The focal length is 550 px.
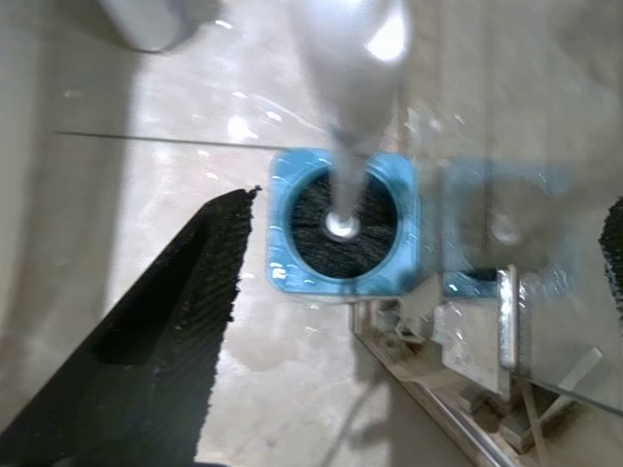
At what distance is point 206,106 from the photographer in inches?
22.25

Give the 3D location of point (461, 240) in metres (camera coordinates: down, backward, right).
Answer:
(0.006, -0.526, 0.147)

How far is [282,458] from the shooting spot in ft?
1.771

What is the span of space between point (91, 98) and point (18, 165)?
0.094 m

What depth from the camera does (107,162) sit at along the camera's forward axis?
56.1cm

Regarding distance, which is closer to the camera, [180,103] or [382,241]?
[382,241]

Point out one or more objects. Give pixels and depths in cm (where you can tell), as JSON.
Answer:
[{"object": "holder", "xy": [313, 235], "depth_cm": 39.2}, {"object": "metal bracket", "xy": [474, 361]}]

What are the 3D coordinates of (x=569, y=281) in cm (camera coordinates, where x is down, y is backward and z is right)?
(4.8, -52.3, 25.8)

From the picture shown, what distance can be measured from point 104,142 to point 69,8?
0.490 feet

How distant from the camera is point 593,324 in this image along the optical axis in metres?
0.524

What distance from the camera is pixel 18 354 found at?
0.541 meters

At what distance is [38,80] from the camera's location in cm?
57.5

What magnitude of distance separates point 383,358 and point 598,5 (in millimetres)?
445

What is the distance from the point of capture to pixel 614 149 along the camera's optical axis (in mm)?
546

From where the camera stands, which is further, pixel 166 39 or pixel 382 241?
pixel 166 39

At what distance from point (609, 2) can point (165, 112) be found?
48.8 centimetres

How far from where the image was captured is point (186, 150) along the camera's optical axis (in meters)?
0.560
